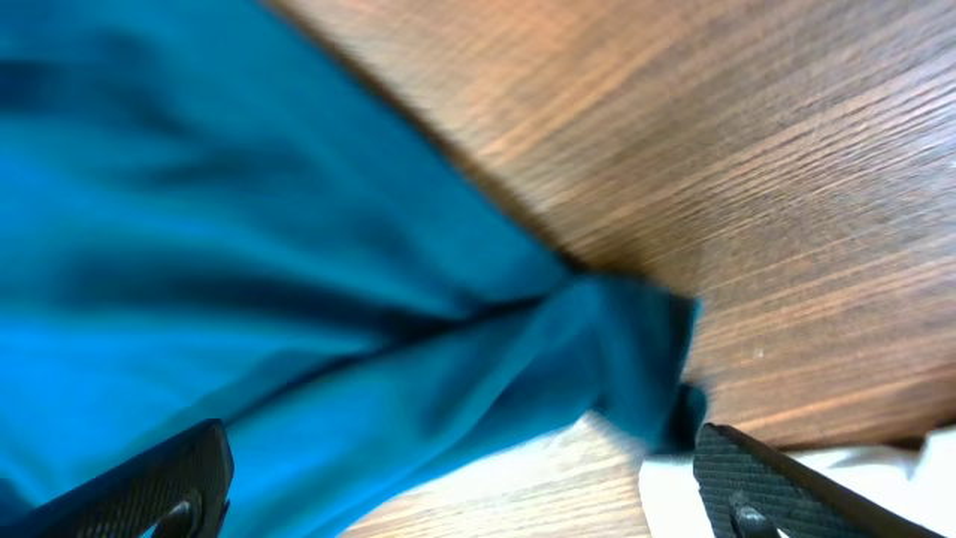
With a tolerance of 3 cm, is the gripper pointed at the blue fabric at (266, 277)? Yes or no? No
